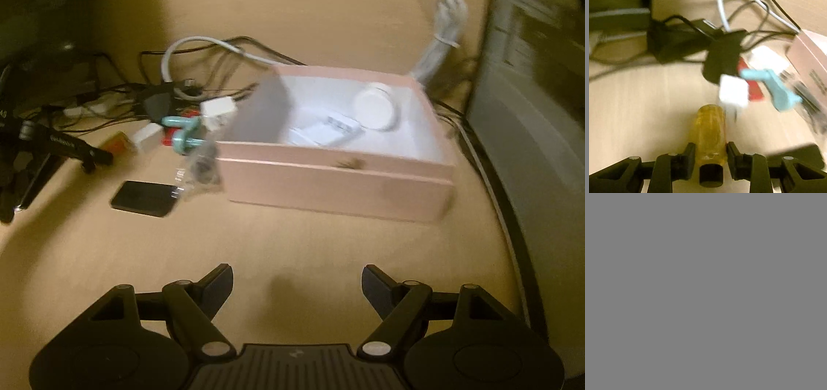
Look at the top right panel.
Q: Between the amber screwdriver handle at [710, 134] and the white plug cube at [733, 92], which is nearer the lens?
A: the amber screwdriver handle
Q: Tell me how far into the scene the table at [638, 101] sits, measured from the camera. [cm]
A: 19.8 centimeters
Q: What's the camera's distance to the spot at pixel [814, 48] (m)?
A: 0.254 meters
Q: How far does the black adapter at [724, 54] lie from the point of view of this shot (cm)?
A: 20.7 centimeters
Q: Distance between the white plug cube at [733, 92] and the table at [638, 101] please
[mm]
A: 112 millimeters
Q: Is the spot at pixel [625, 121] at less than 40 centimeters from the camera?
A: yes
